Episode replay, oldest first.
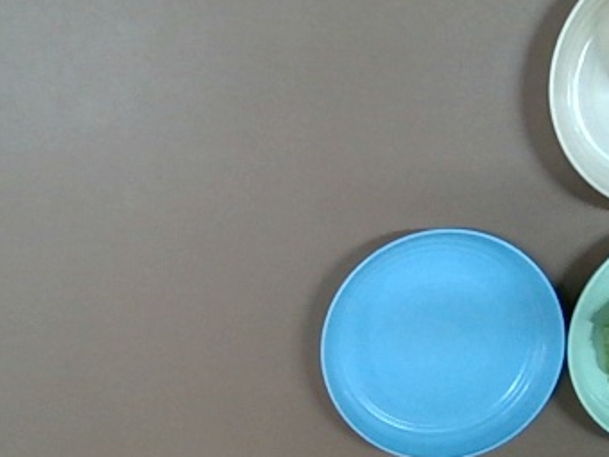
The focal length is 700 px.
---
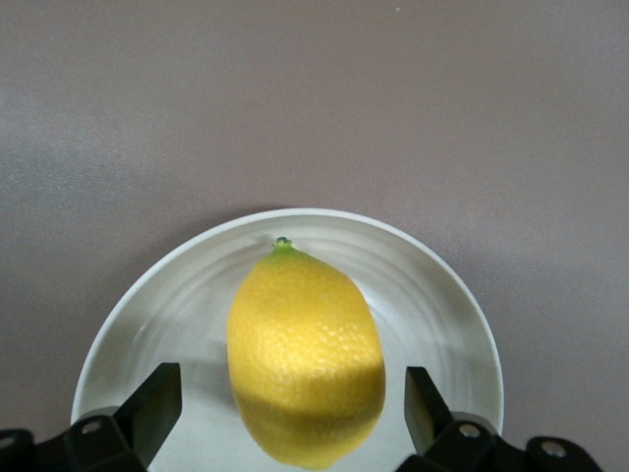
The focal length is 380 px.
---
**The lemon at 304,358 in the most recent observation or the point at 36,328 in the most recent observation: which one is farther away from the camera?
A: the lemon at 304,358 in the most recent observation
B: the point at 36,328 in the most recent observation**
B

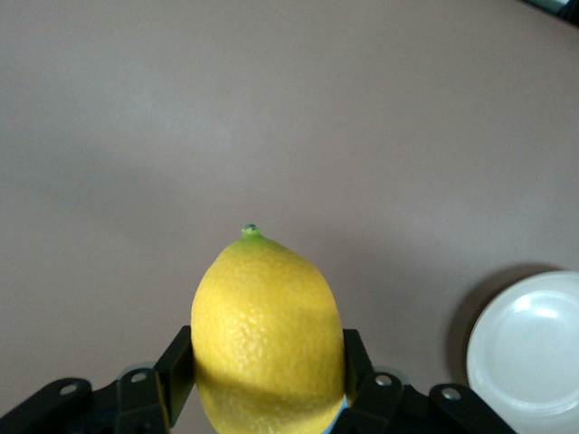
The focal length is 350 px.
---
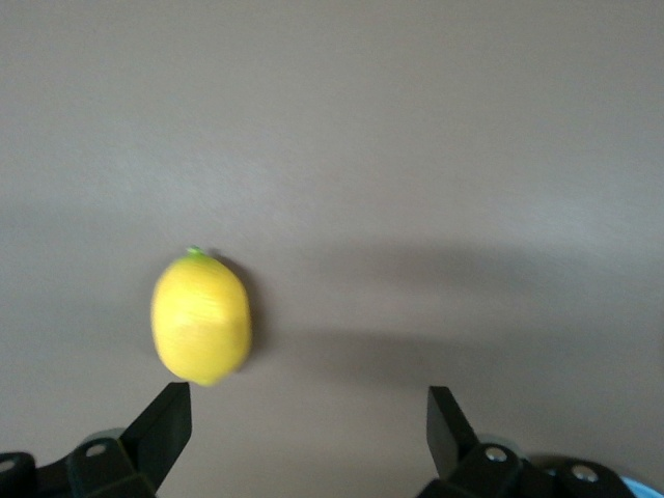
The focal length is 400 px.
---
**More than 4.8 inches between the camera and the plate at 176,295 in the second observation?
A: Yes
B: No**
A

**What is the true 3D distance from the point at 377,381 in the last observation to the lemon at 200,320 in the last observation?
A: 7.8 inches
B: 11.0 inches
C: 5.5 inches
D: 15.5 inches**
C

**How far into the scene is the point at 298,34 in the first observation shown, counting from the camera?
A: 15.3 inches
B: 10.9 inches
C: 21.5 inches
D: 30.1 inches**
C

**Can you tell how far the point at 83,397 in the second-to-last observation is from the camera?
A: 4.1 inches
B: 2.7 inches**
A

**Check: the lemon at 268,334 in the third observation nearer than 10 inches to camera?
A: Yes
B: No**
A

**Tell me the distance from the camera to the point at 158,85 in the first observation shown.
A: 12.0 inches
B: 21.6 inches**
B

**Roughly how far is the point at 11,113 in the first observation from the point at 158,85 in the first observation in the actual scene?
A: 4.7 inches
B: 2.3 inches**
A

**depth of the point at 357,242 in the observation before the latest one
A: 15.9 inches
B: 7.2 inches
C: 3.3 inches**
A

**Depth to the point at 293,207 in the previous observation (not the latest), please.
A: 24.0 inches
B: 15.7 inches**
B

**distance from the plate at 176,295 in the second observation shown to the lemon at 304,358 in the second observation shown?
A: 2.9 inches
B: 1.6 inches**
A

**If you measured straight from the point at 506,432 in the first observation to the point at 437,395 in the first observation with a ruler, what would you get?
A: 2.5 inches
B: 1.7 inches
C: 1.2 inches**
A

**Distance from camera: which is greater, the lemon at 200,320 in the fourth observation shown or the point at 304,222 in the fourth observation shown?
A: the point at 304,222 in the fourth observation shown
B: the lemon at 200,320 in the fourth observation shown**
A

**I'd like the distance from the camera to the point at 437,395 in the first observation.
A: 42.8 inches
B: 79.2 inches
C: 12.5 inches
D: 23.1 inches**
D

